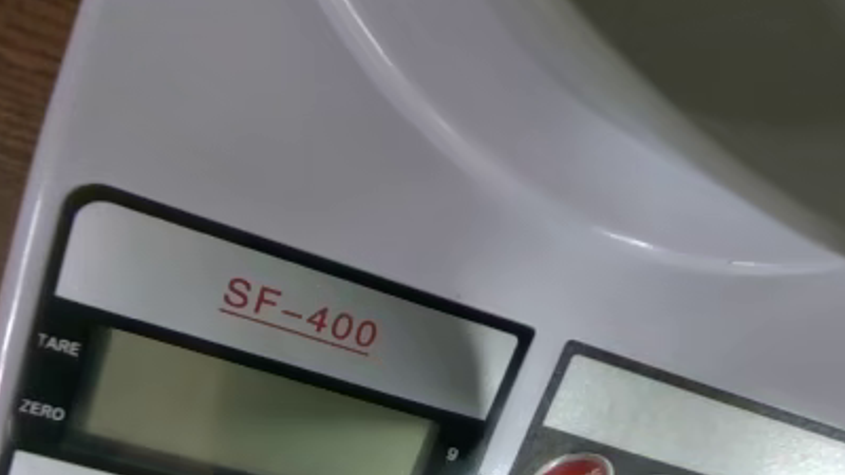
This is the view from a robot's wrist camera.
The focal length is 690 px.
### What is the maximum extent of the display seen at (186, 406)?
about 49mm

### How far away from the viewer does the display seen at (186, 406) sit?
about 103mm

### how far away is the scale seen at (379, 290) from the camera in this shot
about 104mm

